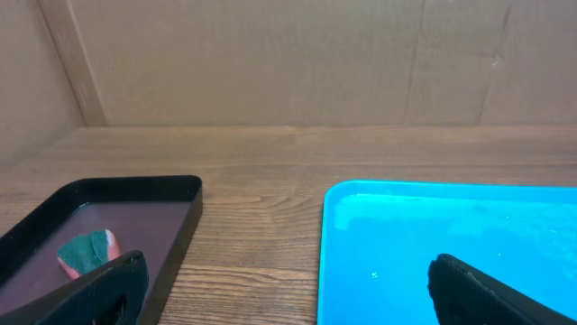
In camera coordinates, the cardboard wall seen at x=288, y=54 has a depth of 57 centimetres.
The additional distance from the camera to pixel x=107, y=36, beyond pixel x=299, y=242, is 25 centimetres.
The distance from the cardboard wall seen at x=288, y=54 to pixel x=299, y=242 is 38 centimetres.
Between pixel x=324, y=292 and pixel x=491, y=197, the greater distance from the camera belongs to pixel x=491, y=197.
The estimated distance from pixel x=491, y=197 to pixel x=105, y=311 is 43 centimetres.
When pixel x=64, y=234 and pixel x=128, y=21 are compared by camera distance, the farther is pixel x=128, y=21.
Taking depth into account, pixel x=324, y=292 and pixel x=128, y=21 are 60 centimetres apart.
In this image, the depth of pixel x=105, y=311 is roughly 8 centimetres.
